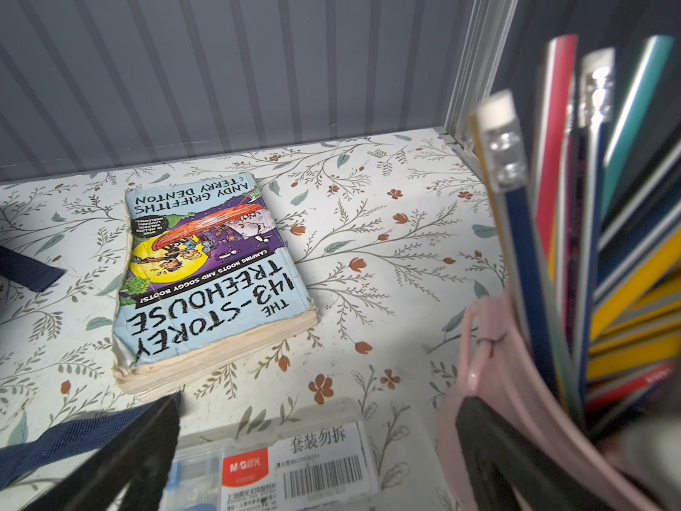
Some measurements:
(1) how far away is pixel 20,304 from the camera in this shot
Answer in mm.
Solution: 238 mm or so.
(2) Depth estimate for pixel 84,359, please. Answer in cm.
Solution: That's 20.6 cm.
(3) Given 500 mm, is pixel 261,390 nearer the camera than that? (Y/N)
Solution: Y.
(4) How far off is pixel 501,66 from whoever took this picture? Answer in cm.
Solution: Pixel 501,66 sits about 37.2 cm away.
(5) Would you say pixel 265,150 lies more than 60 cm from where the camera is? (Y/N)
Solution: N.
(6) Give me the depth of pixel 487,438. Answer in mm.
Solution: About 84 mm from the camera.
